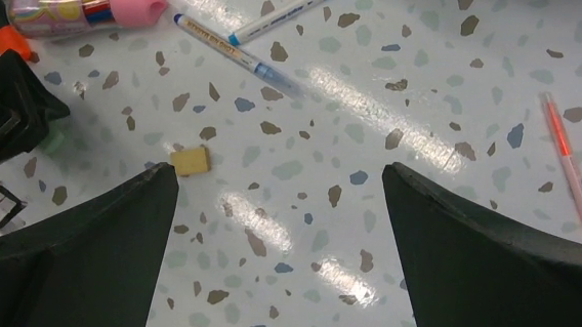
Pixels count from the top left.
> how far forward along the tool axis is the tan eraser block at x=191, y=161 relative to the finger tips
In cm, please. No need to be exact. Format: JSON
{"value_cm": 12}
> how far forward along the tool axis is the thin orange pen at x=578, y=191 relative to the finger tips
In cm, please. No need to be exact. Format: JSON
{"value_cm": 8}
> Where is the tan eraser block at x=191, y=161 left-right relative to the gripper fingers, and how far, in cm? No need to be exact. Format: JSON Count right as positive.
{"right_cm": -8}
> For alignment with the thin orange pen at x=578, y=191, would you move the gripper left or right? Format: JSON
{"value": "right"}
